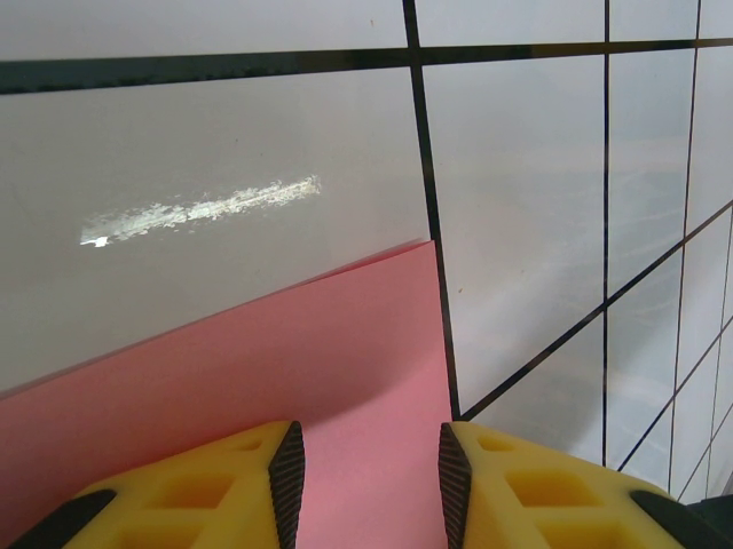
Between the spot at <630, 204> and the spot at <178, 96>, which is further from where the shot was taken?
The spot at <630, 204>.
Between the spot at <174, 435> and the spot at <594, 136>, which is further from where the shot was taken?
The spot at <594, 136>.
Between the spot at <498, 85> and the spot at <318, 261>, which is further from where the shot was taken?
The spot at <498, 85>.
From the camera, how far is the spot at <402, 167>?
10.5 cm.
